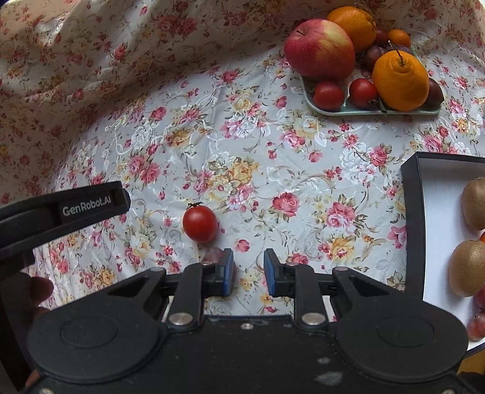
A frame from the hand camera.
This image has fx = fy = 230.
Q: Reading the picture as a north-up map, is the loose cherry tomato at (199, 223) further north than the apple?
A: no
Q: Suppose something hits the apple on the side next to the small purple fruit at (212, 254). Does the apple move right or left in the image?
A: right
Q: Suppose the apple slid a tiny bit left within the picture. Would its on-screen distance from the loose cherry tomato at (199, 223) grow?
A: no
Q: Viewed upside down, would the loose cherry tomato at (199, 223) look higher in the photo than the apple?
A: yes
